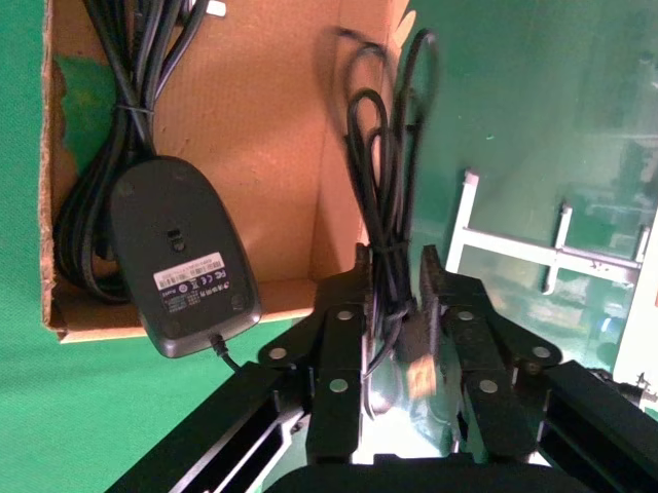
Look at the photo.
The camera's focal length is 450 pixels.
Which one's further back, point 73,339 or point 142,407? Point 142,407.
Which one's further back, point 259,261 or point 106,95? Point 259,261.
Which one's further back, point 623,166 or point 112,168? Point 623,166.
Give me the range from the camera to point 557,190. Approximately 151.8 centimeters.
Estimate the real-world distance between point 259,261 and point 623,166. Approximately 201.2 centimeters.
